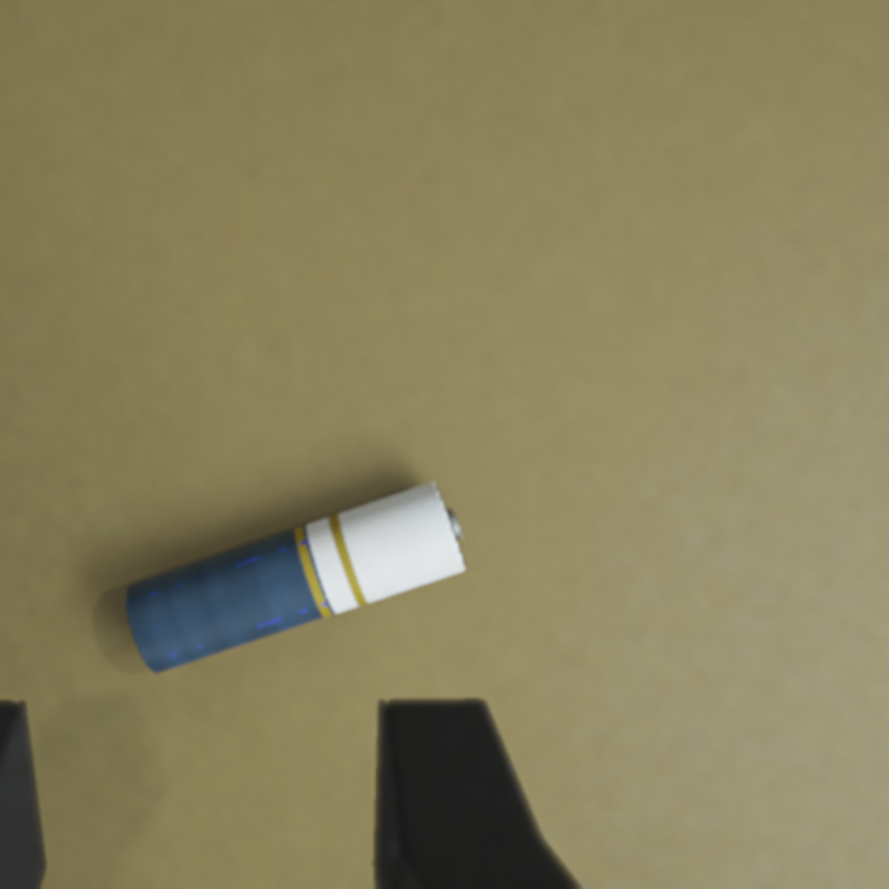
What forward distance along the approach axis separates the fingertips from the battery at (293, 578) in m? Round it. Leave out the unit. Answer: 0.06
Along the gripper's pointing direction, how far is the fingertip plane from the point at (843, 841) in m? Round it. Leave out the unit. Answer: 0.05
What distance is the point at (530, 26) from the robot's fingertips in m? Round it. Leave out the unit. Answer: 0.13
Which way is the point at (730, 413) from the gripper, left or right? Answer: right
